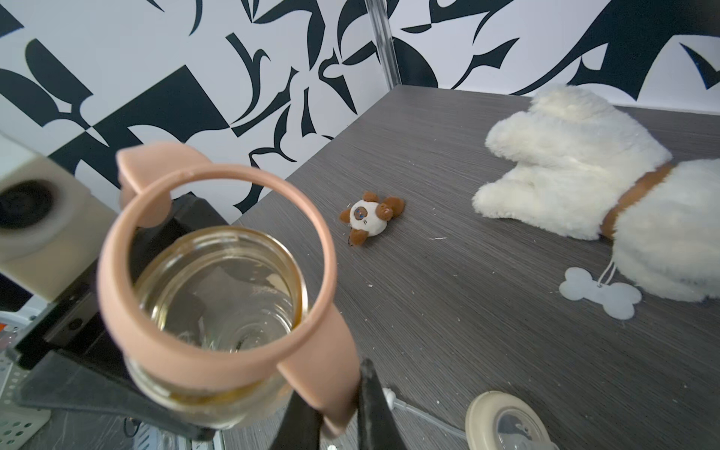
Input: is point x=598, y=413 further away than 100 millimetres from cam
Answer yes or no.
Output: Yes.
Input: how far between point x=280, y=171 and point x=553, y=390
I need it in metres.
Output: 0.674 metres.
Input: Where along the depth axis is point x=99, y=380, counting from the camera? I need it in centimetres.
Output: 11.1 centimetres.
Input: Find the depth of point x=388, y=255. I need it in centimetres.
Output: 38.3 centimetres.
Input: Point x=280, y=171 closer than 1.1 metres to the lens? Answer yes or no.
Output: Yes.
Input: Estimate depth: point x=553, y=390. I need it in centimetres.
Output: 22.2 centimetres.
